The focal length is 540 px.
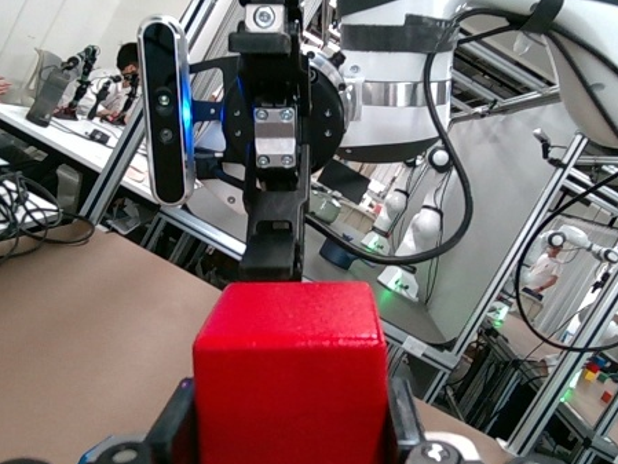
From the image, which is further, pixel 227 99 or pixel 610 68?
pixel 610 68

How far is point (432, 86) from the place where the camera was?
0.43 meters

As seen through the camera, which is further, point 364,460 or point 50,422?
point 50,422

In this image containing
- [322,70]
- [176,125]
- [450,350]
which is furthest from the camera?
[450,350]

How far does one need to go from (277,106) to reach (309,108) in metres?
0.04

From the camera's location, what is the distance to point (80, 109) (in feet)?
8.30

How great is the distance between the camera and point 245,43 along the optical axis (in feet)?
0.91

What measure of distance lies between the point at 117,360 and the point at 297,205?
604 mm

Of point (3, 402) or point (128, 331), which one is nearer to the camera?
point (3, 402)

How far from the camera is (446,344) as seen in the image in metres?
2.13

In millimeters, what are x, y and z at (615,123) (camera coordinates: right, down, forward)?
(269, -95, 451)

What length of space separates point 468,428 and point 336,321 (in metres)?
1.33

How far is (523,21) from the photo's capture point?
0.43m

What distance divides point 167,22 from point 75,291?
29.82 inches

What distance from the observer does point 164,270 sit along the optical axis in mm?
1260

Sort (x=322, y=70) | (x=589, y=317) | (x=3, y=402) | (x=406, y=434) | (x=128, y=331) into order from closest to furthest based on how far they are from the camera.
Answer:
(x=406, y=434) < (x=322, y=70) < (x=3, y=402) < (x=128, y=331) < (x=589, y=317)

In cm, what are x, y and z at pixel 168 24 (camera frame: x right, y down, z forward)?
(-7.9, -11.8, 29.7)

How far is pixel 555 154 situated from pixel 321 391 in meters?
2.01

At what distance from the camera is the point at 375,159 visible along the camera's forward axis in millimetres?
454

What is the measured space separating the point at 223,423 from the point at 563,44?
438 millimetres

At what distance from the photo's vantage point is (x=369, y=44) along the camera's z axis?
0.42 meters

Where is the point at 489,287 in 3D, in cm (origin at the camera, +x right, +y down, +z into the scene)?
(70.1, 21.3, 206.1)

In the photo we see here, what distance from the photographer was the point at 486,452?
123.4 centimetres
